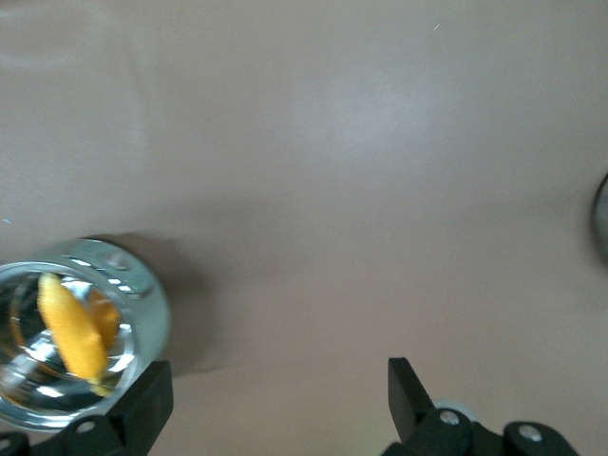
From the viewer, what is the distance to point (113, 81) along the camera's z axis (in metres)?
0.537

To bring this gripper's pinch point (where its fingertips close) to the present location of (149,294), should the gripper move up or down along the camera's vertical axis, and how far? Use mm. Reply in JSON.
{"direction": "down", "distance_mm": 34}

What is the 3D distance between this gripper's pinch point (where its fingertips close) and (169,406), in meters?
0.050

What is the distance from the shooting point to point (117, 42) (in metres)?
0.527

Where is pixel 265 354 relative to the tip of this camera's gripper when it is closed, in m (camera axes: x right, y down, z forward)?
(-0.060, 0.156, 0.469)

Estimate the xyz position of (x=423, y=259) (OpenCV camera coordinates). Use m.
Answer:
(0.195, 0.051, 0.613)

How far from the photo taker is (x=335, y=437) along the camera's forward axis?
669 millimetres

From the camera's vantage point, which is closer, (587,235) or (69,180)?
(69,180)

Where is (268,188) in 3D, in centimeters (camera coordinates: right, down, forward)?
(-6.0, -6.4, 58.0)

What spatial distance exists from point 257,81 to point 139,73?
0.572 ft

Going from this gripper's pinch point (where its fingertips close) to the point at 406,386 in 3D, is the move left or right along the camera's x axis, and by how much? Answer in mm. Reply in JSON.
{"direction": "right", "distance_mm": 45}

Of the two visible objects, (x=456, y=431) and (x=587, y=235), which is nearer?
(x=456, y=431)

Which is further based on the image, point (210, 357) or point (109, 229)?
point (210, 357)

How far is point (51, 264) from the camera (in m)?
0.451

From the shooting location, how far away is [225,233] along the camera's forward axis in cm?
59.0

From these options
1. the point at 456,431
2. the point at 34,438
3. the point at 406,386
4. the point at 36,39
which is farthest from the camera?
the point at 34,438

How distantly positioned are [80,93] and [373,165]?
1.489 ft

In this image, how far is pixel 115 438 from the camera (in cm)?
10.1

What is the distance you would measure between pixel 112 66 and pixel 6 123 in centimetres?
18.2

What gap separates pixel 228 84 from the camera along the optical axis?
54.6 centimetres

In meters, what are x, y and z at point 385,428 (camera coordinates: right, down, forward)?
(0.145, 0.366, 0.670)

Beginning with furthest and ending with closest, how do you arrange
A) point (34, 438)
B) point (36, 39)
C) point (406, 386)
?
1. point (34, 438)
2. point (36, 39)
3. point (406, 386)

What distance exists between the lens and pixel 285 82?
55.0 cm

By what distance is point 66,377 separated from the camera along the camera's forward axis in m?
0.552

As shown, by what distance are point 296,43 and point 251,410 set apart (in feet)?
2.016

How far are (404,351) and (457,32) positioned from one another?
20.48 inches

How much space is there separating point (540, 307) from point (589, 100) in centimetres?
34.9
